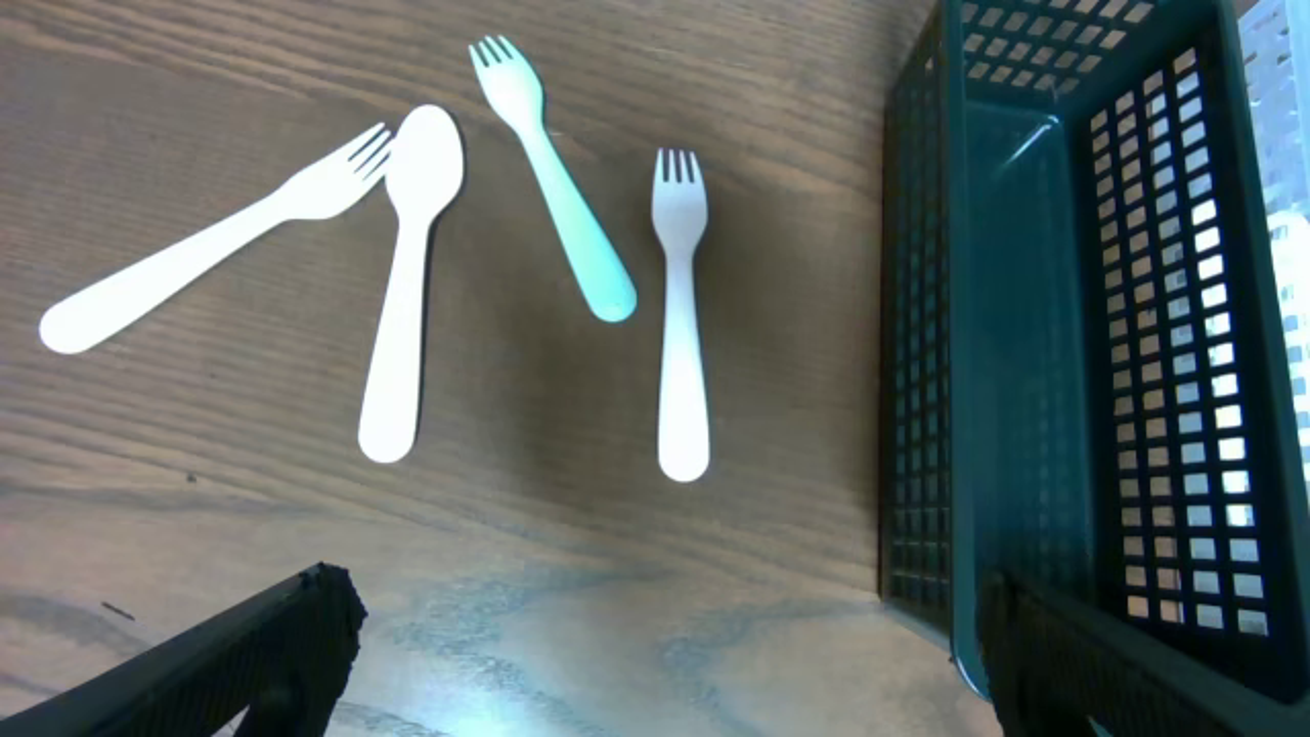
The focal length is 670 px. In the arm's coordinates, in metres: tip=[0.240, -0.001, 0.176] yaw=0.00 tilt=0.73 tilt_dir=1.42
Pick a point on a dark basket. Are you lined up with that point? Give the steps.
Dark basket: pixel (1089, 453)
Spot straight below the gripper: (596, 567)
Offset right in the image ~ 0.229 m
Offset up in the image ~ 0.052 m
Image right, in the arm's axes = (cos(yaw), sin(yaw)) = (cos(0.00), sin(0.00)) = (1.000, 0.000)
Image up, in the arm's axes = (-sin(yaw), cos(yaw)) = (0.000, 1.000)
Move = offset right * image right + offset up * image up = 0.229 * (1.000, 0.000) + 0.052 * (0.000, 1.000) = (0.229, 0.052) m
Goal = tip + move = (0.240, -0.001) + (0.229, 0.052) = (0.469, 0.051) m
Length of the move = sqrt(0.229**2 + 0.052**2) = 0.235 m
Lined up (within 0.02 m)? 0.235 >= 0.02, so no
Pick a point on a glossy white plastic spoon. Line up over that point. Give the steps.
Glossy white plastic spoon: pixel (424, 170)
Spot straight below the gripper: (596, 567)
Offset right in the image ~ -0.085 m
Offset up in the image ~ 0.173 m
Image right, in the arm's axes = (cos(yaw), sin(yaw)) = (cos(0.00), sin(0.00)) = (1.000, 0.000)
Image up, in the arm's axes = (-sin(yaw), cos(yaw)) = (0.000, 1.000)
Move = offset right * image right + offset up * image up = -0.085 * (1.000, 0.000) + 0.173 * (0.000, 1.000) = (-0.085, 0.173) m
Goal = tip + move = (0.240, -0.001) + (-0.085, 0.173) = (0.155, 0.172) m
Length of the move = sqrt((-0.085)**2 + 0.173**2) = 0.193 m
Lined up before moving (within 0.02 m)? 0.193 >= 0.02, so no
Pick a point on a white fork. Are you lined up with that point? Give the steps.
White fork: pixel (680, 207)
Spot straight below the gripper: (596, 567)
Offset right in the image ~ 0.034 m
Offset up in the image ~ 0.163 m
Image right, in the arm's axes = (cos(yaw), sin(yaw)) = (cos(0.00), sin(0.00)) = (1.000, 0.000)
Image up, in the arm's axes = (-sin(yaw), cos(yaw)) = (0.000, 1.000)
Move = offset right * image right + offset up * image up = 0.034 * (1.000, 0.000) + 0.163 * (0.000, 1.000) = (0.034, 0.163) m
Goal = tip + move = (0.240, -0.001) + (0.034, 0.163) = (0.274, 0.162) m
Length of the move = sqrt(0.034**2 + 0.163**2) = 0.167 m
Lined up (within 0.02 m)? 0.167 >= 0.02, so no
